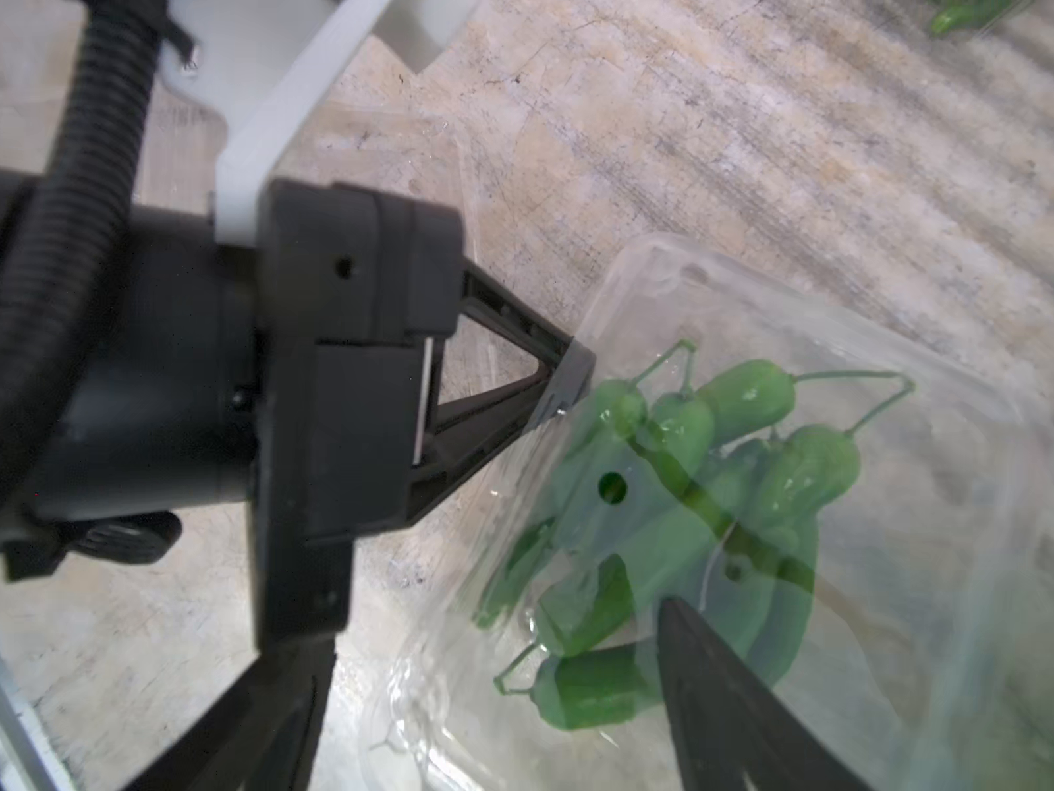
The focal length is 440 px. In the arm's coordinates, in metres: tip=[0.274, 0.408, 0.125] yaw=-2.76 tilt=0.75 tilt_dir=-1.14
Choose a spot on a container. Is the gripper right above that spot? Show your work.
Container: at (888, 685)
Spot straight below the gripper: (506, 571)
Gap right in the picture: about 0.160 m
Gap up in the picture: about -0.039 m
Picture right, in the arm's axes = (cos(yaw), sin(yaw)) = (cos(-2.76), sin(-2.76)) = (-0.928, -0.372)
Picture up, in the arm's axes = (-sin(yaw), cos(yaw)) = (0.372, -0.928)
Move = gap right * picture right + gap up * picture up = 0.160 * (-0.928, -0.372) + (-0.039) * (0.372, -0.928) = (-0.163, -0.023) m
Goal = tip + move = (0.274, 0.408) + (-0.163, -0.023) = (0.111, 0.385) m
Length of the move = sqrt((-0.163)^2 + (-0.023)^2) = 0.165 m
Lined up (within 0.02 m)? 0.165 >= 0.02, so no
